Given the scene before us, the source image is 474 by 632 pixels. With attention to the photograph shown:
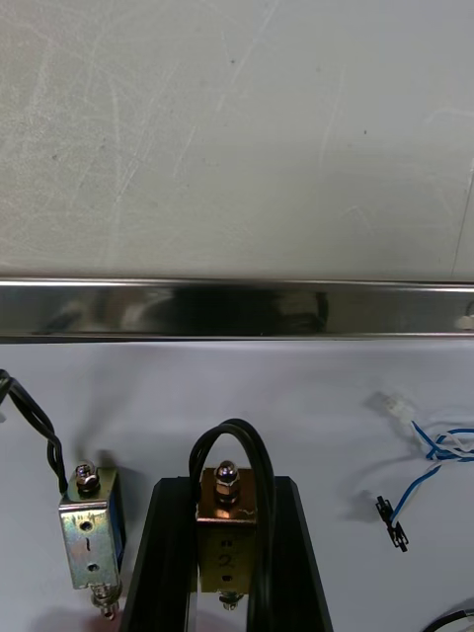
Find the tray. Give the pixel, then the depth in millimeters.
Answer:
(237,309), 106 millimeters

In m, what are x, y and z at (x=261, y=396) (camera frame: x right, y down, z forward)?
(0.010, 0.027, 0.115)

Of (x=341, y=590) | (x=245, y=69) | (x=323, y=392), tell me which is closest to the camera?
(x=245, y=69)

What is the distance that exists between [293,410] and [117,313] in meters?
0.059

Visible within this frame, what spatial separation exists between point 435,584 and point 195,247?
0.151 metres

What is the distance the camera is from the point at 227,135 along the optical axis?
0.097m

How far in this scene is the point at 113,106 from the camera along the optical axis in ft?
0.306

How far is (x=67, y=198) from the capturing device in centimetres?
9.8

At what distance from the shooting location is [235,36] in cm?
9.1

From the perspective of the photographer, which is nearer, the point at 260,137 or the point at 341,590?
the point at 260,137

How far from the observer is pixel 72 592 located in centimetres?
13.0

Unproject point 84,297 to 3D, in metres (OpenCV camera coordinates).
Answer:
(-0.037, -0.002, 0.101)

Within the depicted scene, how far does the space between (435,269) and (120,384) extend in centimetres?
9.6

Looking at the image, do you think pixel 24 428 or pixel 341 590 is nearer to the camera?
pixel 24 428

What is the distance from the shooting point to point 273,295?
0.106 meters

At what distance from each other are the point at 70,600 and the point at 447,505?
0.437ft

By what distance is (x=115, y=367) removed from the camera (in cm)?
10.9

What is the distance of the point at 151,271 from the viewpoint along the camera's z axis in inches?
4.11
